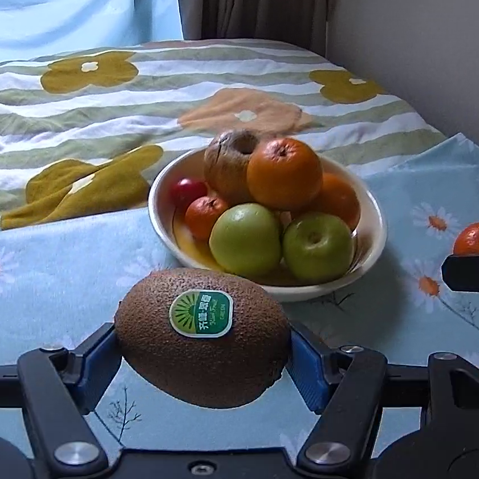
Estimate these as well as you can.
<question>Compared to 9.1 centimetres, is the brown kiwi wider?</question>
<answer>no</answer>
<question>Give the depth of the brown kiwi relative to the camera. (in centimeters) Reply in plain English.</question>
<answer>The brown kiwi sits about 12.4 centimetres away.</answer>
